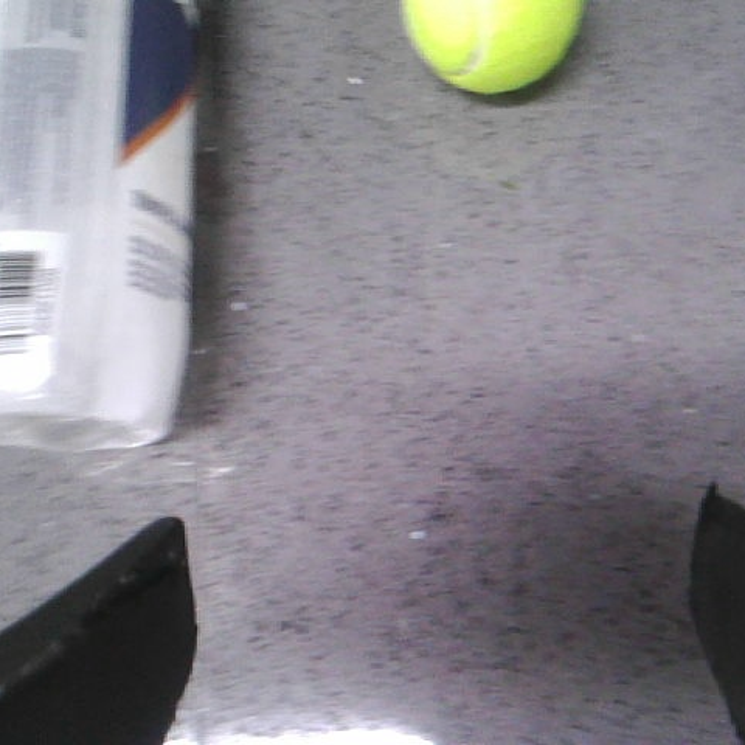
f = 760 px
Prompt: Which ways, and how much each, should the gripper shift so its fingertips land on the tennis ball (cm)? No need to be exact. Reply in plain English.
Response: 2 centimeters to the right, 8 centimeters up and 20 centimeters forward in the gripper frame.

